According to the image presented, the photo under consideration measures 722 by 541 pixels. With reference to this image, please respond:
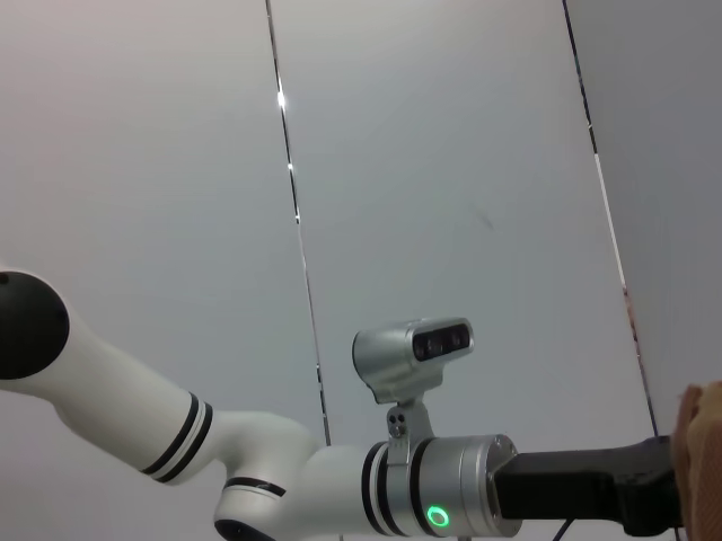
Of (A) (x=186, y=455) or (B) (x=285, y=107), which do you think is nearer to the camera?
(A) (x=186, y=455)

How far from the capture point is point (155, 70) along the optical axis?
0.814 metres

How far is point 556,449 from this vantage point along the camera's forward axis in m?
0.813

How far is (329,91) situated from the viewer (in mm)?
854

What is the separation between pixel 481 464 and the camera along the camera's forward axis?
1.433 feet

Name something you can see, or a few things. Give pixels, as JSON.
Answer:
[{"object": "bag", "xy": [702, 451]}]

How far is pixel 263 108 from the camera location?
83.2 cm

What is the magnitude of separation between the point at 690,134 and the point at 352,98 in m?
0.391

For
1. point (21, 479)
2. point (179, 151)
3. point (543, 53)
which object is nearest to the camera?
point (21, 479)

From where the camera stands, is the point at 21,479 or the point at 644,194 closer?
the point at 21,479

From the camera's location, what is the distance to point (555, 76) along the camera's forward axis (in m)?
0.916

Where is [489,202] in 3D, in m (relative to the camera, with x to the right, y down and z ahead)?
(0.152, -0.088, 0.861)

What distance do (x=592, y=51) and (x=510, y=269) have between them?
30.8 centimetres

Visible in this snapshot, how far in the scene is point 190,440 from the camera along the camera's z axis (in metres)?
0.487

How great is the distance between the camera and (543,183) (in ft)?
2.888

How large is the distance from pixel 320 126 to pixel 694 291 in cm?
46.9

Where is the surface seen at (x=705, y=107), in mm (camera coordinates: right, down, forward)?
(350, -171, 717)

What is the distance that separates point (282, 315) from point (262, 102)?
26.3 cm
